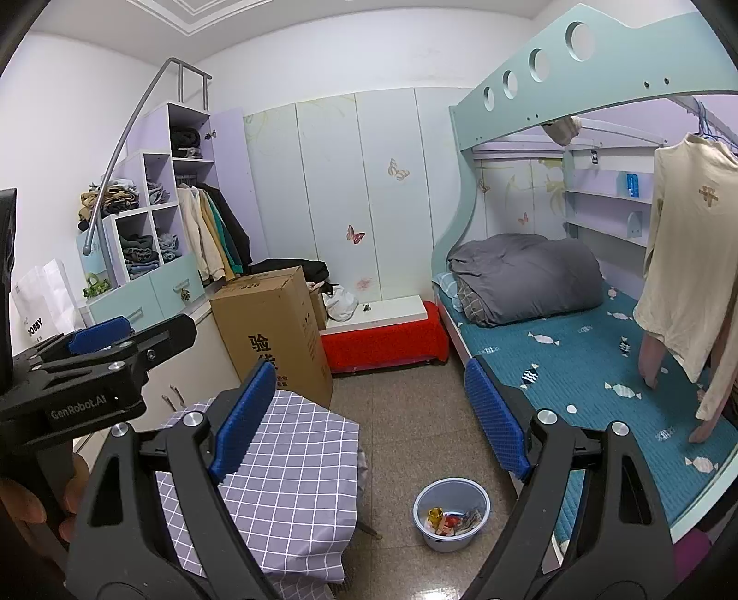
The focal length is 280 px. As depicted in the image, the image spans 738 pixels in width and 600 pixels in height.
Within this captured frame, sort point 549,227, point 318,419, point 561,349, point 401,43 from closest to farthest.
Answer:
point 318,419 → point 561,349 → point 401,43 → point 549,227

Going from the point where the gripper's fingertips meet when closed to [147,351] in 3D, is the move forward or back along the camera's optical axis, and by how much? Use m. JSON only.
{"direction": "back", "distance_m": 0.036}

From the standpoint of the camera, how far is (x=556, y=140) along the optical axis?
777 mm

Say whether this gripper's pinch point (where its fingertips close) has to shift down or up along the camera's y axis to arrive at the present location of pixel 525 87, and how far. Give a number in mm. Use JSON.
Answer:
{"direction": "up", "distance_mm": 730}

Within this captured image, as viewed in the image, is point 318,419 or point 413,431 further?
point 413,431

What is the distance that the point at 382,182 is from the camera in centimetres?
177.6

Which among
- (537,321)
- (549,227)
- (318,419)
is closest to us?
(318,419)

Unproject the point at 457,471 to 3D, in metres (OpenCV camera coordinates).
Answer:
(0.388, 0.834, 1.025)

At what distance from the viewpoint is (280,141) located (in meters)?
1.675

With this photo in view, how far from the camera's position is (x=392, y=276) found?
6.522 ft

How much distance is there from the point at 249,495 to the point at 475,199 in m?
1.955

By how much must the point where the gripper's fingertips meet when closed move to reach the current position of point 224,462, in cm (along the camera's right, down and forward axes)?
(-4.4, 1.6, -6.6)

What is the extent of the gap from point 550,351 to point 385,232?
4.142 feet

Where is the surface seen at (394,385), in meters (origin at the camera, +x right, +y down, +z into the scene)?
(0.148, 0.635, 1.713)

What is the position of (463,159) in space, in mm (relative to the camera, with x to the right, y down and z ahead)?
(618, -828, 1691)

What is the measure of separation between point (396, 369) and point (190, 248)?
1.490m

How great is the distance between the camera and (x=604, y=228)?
1386 millimetres

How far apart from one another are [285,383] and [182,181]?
1417 mm

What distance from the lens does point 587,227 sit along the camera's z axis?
1520mm

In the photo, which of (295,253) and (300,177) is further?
(295,253)

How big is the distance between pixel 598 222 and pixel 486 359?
4.427 feet

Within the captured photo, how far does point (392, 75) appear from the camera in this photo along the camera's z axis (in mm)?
1541

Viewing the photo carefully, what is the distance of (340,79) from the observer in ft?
5.085

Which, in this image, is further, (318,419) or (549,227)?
(549,227)

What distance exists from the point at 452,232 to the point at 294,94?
145.7 centimetres

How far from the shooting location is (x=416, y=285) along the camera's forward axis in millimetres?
2008

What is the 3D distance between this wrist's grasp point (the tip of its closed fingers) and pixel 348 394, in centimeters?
170.9
